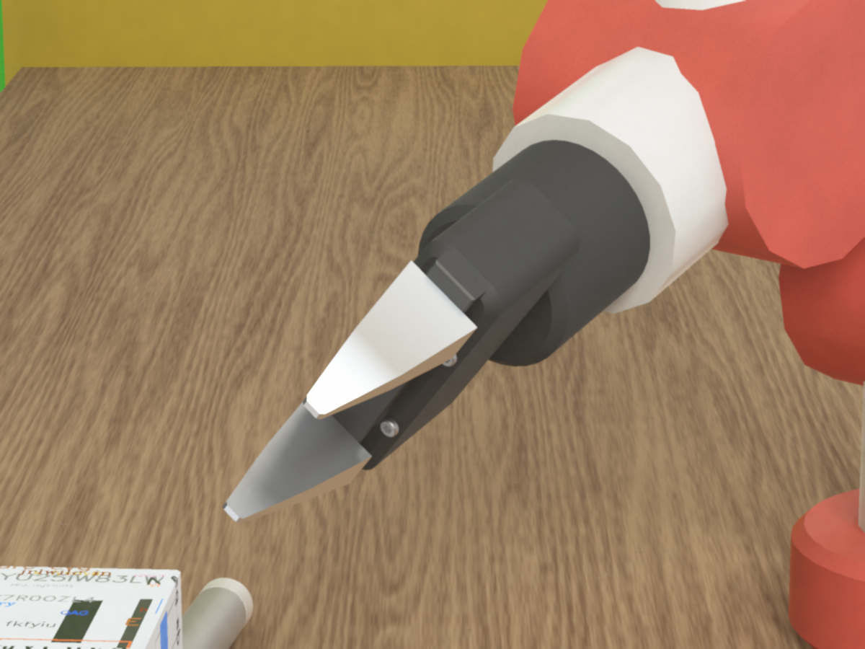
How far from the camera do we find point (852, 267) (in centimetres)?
87.1

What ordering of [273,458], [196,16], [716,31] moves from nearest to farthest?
1. [273,458]
2. [716,31]
3. [196,16]

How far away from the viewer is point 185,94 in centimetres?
186.1

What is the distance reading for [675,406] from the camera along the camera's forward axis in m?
1.165

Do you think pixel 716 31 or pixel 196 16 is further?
pixel 196 16

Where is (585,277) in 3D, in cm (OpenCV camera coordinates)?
(4.0, -1.2, 74.9)

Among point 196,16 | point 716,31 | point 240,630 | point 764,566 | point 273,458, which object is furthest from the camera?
point 196,16

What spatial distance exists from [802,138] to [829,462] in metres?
0.315

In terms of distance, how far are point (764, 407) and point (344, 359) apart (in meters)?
0.506

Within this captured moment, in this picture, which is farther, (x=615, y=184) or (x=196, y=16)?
(x=196, y=16)

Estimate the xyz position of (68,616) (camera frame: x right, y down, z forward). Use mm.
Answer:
(-89, 71, 707)

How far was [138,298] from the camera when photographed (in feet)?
4.400

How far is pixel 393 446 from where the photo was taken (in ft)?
2.454

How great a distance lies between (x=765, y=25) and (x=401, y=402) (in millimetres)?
151

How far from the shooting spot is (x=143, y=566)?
0.981 metres

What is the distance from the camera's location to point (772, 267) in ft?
4.579

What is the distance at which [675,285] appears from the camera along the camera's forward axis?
4.467 feet

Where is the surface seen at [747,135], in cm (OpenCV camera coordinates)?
(8.5, -5.1, 78.0)

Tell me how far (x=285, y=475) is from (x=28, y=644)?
0.078 m

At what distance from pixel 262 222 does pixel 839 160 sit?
713mm

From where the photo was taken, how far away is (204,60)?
1.962 meters

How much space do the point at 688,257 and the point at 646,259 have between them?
15 millimetres

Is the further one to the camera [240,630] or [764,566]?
[764,566]
